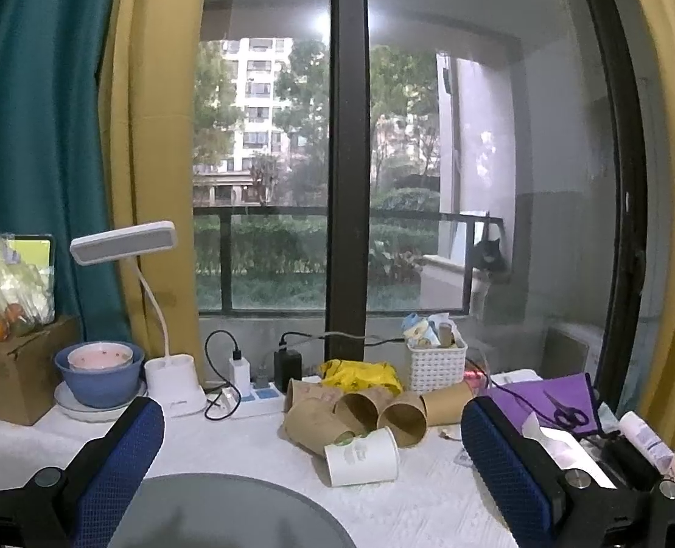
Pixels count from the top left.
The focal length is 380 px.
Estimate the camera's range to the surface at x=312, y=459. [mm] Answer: Roughly 464 millimeters.
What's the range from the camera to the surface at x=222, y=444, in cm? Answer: Roughly 48.2 centimeters.
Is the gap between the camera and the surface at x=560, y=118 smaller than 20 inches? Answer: No.
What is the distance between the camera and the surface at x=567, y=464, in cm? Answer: Roughly 31.9 centimeters.
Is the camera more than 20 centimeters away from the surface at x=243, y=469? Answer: Yes.
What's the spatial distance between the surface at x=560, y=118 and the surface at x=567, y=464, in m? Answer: Roughly 0.867 meters.
